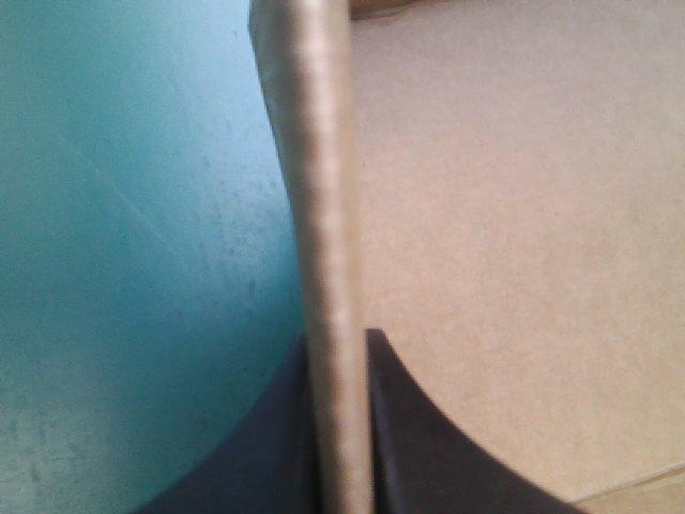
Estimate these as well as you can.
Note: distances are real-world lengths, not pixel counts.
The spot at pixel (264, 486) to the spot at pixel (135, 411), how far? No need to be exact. 24cm.
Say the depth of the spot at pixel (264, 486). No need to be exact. 6cm.
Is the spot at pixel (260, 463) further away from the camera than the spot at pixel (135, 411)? No.
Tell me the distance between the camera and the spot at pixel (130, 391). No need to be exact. 27cm.
